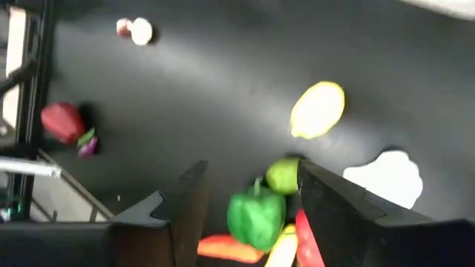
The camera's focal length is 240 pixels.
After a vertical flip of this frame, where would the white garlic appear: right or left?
right
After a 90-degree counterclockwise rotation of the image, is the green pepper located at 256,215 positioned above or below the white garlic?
below
